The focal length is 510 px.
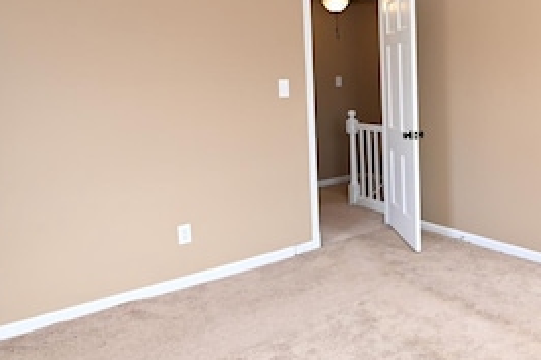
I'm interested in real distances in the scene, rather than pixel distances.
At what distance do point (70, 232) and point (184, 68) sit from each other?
115 centimetres

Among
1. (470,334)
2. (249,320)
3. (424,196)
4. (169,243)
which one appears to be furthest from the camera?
(424,196)

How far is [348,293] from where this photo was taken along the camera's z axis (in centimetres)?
320

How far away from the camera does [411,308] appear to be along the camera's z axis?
2.90 metres

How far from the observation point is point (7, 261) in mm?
3226

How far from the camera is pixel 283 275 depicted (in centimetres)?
365

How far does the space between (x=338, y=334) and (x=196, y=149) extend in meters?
1.56

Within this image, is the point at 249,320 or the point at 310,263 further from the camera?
the point at 310,263

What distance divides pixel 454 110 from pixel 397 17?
0.86 meters

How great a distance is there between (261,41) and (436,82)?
4.68 feet

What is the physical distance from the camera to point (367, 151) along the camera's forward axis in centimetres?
523

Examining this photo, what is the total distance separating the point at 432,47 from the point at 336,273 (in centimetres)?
192

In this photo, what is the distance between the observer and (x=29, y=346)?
3.13 metres

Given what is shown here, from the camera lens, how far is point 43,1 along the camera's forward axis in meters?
3.08

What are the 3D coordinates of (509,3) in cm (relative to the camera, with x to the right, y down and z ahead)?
(165, -122, 314)

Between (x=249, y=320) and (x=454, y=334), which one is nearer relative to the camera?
(x=454, y=334)

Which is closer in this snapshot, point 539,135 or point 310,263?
point 539,135

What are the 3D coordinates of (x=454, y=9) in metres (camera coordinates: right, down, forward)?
(1.42, -1.32, 3.60)

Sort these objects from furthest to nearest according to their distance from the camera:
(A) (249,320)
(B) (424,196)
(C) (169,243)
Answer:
(B) (424,196) → (C) (169,243) → (A) (249,320)

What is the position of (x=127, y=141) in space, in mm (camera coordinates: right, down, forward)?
(-800, -259, 3408)

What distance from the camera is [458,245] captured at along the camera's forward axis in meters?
3.81

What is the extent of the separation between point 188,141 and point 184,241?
0.65 metres

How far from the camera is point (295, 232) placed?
4.00m
